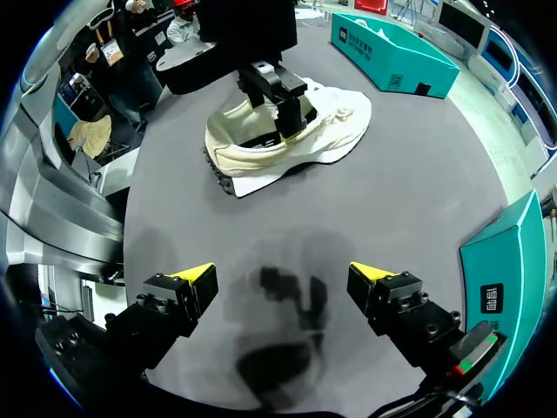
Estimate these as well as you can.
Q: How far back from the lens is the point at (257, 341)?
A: 19.2 cm from the camera.
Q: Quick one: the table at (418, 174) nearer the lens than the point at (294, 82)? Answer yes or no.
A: no
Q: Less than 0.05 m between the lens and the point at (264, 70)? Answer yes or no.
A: no
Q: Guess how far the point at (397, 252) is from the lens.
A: It's roughly 22.4 cm from the lens.
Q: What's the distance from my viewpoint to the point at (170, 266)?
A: It's roughly 23.8 cm from the lens.
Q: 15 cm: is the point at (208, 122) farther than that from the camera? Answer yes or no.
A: yes
